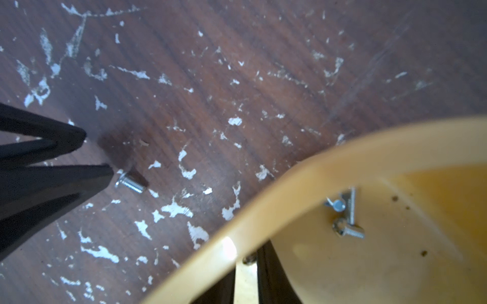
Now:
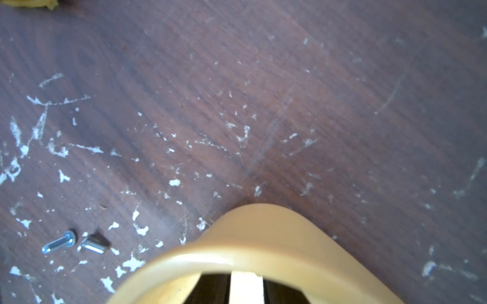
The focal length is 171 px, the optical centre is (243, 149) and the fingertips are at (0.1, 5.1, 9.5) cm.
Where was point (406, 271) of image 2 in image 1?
out of view
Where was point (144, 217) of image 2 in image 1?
[192, 158]
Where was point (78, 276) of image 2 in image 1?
[109, 216]
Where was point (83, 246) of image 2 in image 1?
[122, 183]
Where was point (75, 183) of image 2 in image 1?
[112, 112]
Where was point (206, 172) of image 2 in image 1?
[276, 111]
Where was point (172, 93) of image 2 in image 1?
[245, 9]
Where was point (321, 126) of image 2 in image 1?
[442, 65]
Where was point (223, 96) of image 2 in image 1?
[313, 17]
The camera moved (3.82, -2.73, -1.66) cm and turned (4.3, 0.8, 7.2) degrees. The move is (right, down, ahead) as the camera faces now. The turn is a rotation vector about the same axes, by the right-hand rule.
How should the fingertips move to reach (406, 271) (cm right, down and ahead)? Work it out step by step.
In image 1: out of view, so can't triangulate
Depth by eye: about 9.0 cm
Right of the camera: about 8.6 cm
Down from the camera: about 6.0 cm
Offset = (right, down, depth) - fingertips = (8.6, 6.0, 9.0) - (0.1, 5.1, 9.5) = (8.5, 0.9, -0.5) cm
Between the fingers? no
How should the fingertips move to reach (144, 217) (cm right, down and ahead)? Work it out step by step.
In image 1: (192, 158)
Lens distortion: small
Without the rotation = (192, 158) rotated by (-4.3, -0.8, -7.2) degrees = (191, 178)
Parallax in x = 191 - 144 = 47 px
Pixels from centre = 191 - 243 = -52 px
Depth = (focal length * move right - pixels from centre * move ahead) / parallax = (171 * 3.82 - (-52) * (-1.66)) / 47 = (653.22 - 86.32) / 47 = 566.9 / 47 = 12.1 cm
Right of the camera: about -7.0 cm
Down from the camera: about 4.5 cm
Offset = (right, down, depth) - fingertips = (-7.0, 4.5, 12.1) - (0.1, 5.1, 9.5) = (-7.1, -0.6, 2.6) cm
Between the fingers? no
